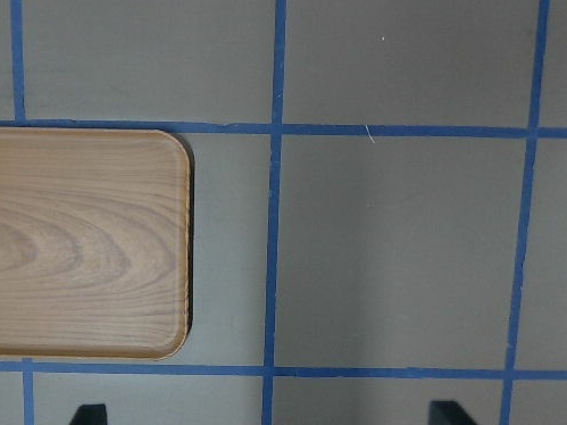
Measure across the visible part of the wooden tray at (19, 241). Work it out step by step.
Real size ~ 22.4 cm
Edges: (23, 355), (27, 129)
Size in pixels = sqrt((27 - 23)**2 + (355 - 129)**2) = 226 px
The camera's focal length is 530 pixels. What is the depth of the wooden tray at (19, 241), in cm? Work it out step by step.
Distance = focal length * real size / size in pixels = 530 * 22.4 / 226 = 52.5 cm
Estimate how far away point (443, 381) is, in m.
0.53
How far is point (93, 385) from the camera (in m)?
0.53
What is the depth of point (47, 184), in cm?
50.8
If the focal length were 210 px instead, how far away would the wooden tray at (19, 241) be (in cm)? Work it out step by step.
Distance = focal length * real size / size in pixels = 210 * 22.4 / 226 = 20.8 cm
